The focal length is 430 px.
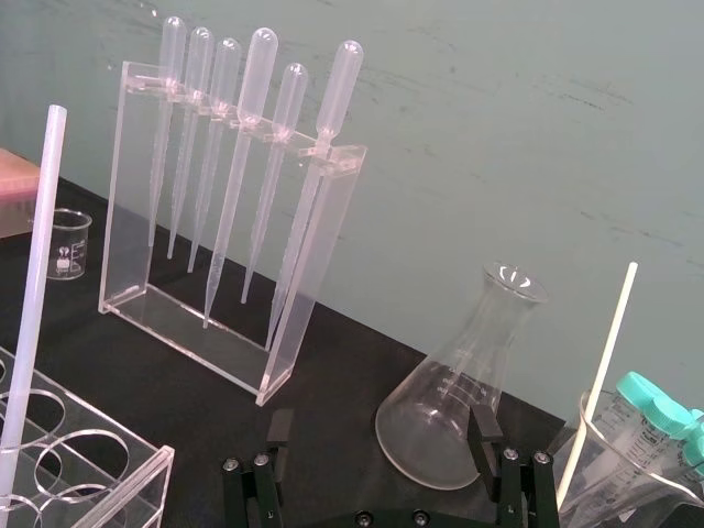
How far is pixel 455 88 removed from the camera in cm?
59.0

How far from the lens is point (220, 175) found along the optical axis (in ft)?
2.27

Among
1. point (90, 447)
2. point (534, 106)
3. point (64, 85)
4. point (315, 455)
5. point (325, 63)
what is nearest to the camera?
point (90, 447)

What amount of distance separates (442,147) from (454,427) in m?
0.45

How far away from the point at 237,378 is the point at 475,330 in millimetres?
174

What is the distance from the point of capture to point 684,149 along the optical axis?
0.53m

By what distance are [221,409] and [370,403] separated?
0.12m

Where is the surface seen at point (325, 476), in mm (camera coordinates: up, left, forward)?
(-131, 20, 275)

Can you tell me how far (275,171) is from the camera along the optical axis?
0.26 meters

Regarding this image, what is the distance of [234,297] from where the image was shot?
1.376 ft

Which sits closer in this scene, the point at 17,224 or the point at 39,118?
the point at 17,224

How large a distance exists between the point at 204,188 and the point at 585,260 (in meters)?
0.53

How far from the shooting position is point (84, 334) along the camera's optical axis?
313 millimetres

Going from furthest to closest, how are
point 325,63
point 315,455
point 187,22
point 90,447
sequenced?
point 187,22 → point 325,63 → point 315,455 → point 90,447

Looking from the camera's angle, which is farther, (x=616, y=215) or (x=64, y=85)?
(x=64, y=85)

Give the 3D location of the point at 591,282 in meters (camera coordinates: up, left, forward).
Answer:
(-0.016, -0.333, 0.610)

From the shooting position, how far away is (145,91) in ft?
0.90

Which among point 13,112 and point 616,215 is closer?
point 616,215

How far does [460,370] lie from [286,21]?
589mm

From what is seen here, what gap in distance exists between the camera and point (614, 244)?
0.59 meters

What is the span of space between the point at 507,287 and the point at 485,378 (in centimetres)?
6.1

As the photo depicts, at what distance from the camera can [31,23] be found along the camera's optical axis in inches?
30.96

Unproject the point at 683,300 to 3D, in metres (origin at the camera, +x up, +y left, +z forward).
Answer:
(-0.040, -0.443, 0.580)
